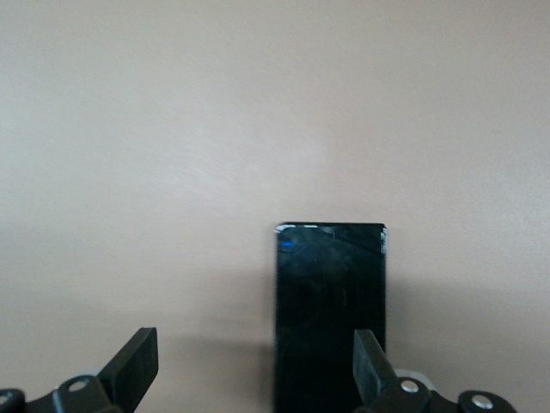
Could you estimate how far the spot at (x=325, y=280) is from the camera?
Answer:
20.4 cm
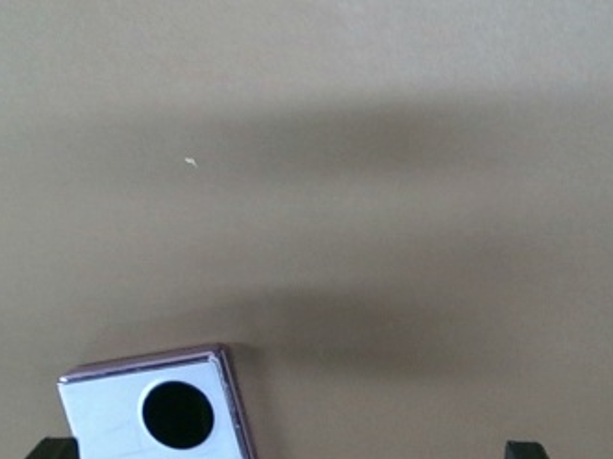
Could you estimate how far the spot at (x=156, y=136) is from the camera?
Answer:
29.8 cm
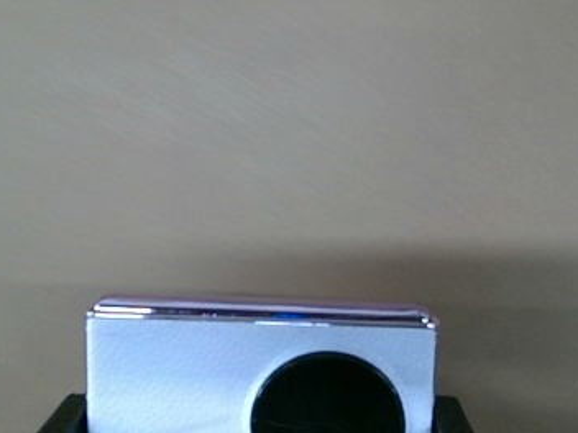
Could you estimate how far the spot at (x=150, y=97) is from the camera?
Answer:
19.6 cm
